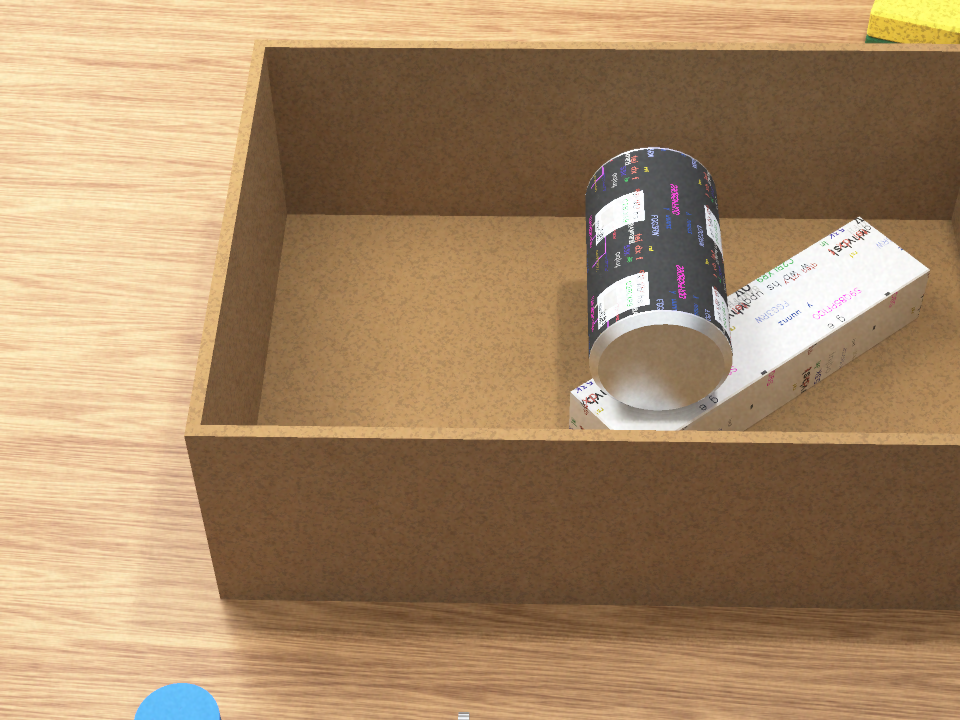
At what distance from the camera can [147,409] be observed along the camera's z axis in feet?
2.887

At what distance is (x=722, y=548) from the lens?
76.3 centimetres

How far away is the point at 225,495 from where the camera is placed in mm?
743

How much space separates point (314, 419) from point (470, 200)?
6.53 inches

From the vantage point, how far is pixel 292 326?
35.93 inches

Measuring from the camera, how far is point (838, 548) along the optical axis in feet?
2.495

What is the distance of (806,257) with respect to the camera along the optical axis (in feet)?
2.920

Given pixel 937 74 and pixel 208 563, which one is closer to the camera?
pixel 208 563

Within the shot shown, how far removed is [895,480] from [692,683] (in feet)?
0.430

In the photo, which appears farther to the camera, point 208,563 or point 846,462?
point 208,563

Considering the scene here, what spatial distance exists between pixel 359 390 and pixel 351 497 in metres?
0.147

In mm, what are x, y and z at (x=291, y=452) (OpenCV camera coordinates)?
(-78, 38, 720)

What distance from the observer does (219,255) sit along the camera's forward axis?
0.783 metres

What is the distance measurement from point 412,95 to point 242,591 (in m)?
0.276

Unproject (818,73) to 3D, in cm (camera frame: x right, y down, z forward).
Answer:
(17.3, -14.6, 88.5)

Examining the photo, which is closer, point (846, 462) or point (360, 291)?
point (846, 462)

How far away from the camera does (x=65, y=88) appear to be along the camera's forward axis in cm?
104.9
